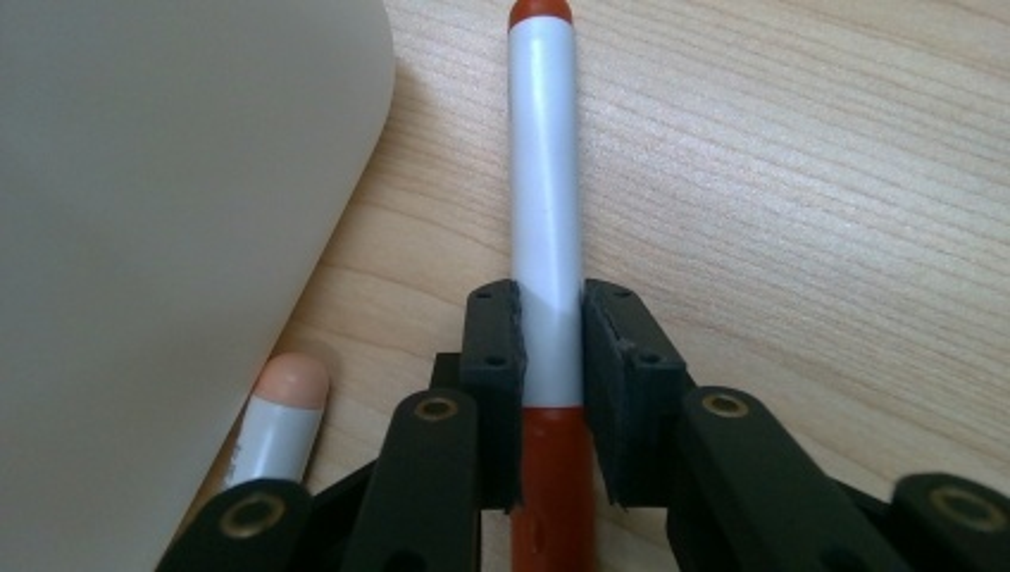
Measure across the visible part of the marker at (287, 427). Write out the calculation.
Physical span: about 1.4 cm
Edges: (246, 415), (314, 435)
Span in pixels = sqrt((314 - 246)^2 + (435 - 415)^2) = 71 px
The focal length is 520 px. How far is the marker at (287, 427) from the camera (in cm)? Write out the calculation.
Distance from the camera = focal length * physical span / span in pixels = 520 * 1.4 / 71 = 10.3 cm
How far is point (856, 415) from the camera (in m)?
0.10
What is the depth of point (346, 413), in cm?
11.7
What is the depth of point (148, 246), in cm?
6.7
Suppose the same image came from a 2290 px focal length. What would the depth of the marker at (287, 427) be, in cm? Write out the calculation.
Distance from the camera = focal length * physical span / span in pixels = 2290 * 1.4 / 71 = 45.2 cm
